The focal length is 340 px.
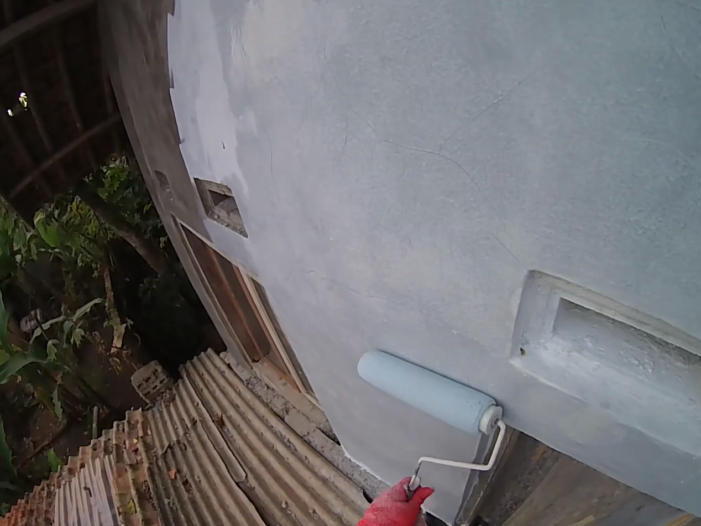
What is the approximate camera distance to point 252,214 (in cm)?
64.6

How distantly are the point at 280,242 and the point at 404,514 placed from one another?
0.506 meters

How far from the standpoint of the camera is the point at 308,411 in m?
1.685

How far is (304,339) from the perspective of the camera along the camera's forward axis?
2.689 ft

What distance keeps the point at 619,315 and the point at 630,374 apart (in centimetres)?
8.4

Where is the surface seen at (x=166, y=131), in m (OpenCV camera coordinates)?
(-0.555, -0.405, 0.864)

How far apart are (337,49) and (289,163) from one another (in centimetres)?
20.1

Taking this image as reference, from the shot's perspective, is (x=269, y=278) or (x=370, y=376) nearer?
(x=370, y=376)

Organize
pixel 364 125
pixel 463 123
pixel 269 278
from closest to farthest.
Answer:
pixel 463 123 < pixel 364 125 < pixel 269 278

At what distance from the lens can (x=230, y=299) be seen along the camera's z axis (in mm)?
1758

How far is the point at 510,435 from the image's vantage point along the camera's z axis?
17.56 inches

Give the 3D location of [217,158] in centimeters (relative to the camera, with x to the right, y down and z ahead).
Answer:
(-27.6, -22.2, 64.9)

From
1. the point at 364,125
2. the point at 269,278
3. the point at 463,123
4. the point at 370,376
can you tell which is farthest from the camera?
the point at 269,278

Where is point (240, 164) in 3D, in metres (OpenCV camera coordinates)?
(-0.199, -0.181, 0.577)

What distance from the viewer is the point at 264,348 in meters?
1.993

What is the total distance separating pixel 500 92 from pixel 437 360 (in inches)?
13.62

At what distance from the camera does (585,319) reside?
0.317 metres

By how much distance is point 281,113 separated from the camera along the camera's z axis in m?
0.409

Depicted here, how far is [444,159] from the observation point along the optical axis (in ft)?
0.906

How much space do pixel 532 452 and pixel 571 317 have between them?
0.408m

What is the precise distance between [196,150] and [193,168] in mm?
94

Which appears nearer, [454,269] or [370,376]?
[454,269]
